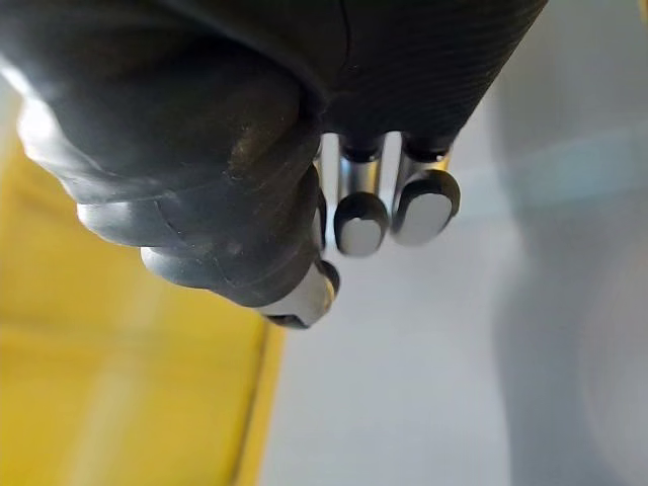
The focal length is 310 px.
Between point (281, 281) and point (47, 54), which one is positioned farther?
point (281, 281)

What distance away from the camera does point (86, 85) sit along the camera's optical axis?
0.042 metres

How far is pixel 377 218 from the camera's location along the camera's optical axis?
100 mm

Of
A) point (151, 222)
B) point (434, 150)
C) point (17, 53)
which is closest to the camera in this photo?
point (17, 53)

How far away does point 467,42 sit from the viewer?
0.062m

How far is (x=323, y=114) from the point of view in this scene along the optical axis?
2.85 inches

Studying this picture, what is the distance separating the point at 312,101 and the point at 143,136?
3.3 cm

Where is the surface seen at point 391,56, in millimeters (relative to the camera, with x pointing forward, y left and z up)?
(64, -16, 42)

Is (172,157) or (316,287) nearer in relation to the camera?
(172,157)

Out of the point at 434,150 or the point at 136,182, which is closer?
the point at 136,182

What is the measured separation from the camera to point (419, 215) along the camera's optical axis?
10.3 cm

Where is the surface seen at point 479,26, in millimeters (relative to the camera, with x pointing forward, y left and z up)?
(61, -33, 46)

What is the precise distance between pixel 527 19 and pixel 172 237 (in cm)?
8.9

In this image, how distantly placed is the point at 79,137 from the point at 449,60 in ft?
0.235

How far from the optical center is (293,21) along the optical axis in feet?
0.164

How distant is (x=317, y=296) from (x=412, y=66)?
64 millimetres

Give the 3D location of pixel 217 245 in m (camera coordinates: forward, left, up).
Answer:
(0.066, 0.021, 0.002)

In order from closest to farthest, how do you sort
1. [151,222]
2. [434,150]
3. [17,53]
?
1. [17,53]
2. [151,222]
3. [434,150]

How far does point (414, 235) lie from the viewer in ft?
0.359

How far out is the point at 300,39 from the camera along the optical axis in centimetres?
5.3

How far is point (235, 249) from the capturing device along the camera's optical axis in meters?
0.069

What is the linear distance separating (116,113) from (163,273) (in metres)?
0.035
